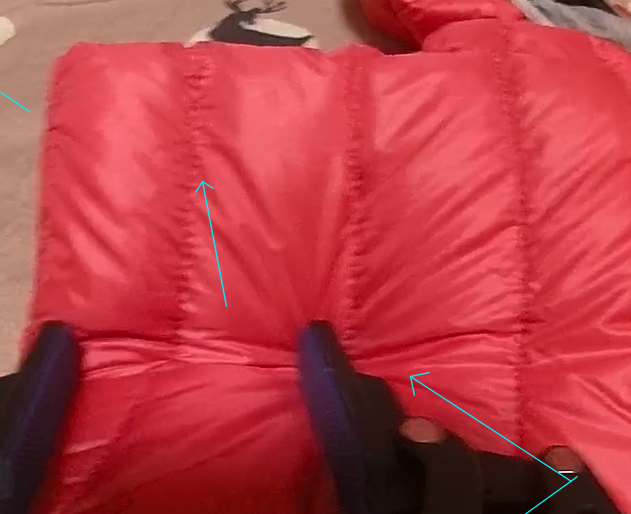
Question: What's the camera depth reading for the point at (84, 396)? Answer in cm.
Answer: 10.6

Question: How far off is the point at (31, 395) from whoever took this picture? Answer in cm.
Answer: 8.1

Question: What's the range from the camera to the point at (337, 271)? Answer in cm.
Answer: 12.2

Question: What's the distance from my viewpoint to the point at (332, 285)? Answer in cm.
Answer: 12.1

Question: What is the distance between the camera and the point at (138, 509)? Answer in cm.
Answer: 9.2

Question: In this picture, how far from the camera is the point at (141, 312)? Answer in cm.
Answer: 11.4

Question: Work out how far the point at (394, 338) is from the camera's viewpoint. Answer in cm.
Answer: 11.5

